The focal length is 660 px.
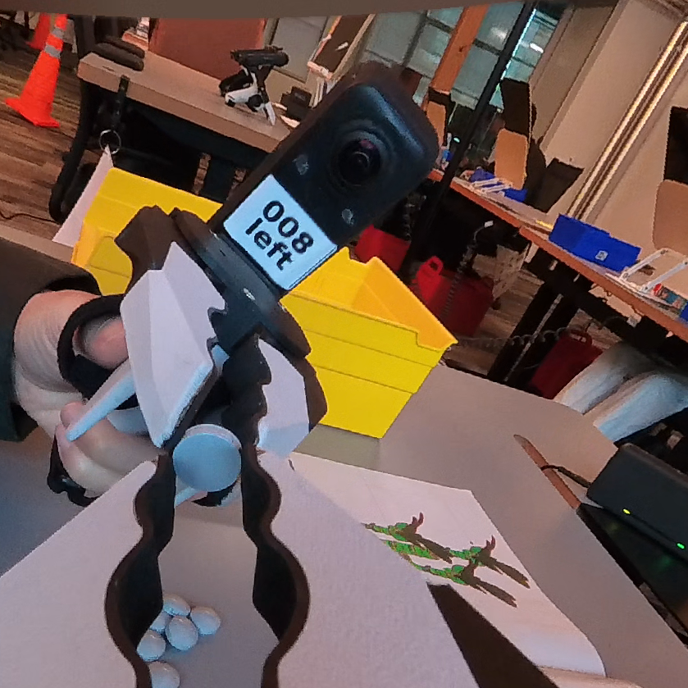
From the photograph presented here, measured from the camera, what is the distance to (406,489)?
527 mm

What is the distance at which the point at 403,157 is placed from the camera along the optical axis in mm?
267

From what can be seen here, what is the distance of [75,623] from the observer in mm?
77

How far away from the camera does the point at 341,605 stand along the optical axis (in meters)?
0.087

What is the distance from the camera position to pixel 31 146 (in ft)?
14.028

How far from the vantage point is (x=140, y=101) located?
163.1cm

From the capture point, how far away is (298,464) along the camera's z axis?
483mm

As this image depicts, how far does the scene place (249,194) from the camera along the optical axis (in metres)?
0.280

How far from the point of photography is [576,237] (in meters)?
3.018
